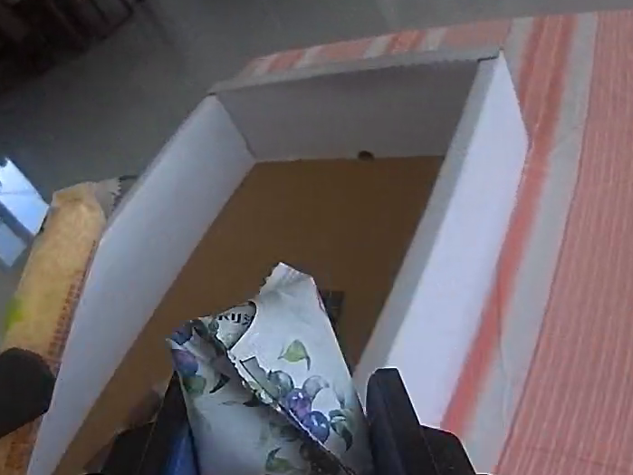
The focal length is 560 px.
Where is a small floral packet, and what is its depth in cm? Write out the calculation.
Pixel: (275, 413)
Opposite edges: (188, 411), (350, 372)
Span in the image = sqrt((350 - 188)^2 + (411 - 372)^2) = 167 px
Real span: about 3.2 cm
Depth = focal length * real span / span in the image = 560 * 3.2 / 167 = 10.7 cm
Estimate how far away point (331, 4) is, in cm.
232.9
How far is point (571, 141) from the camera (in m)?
0.421
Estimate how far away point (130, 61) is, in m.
3.225
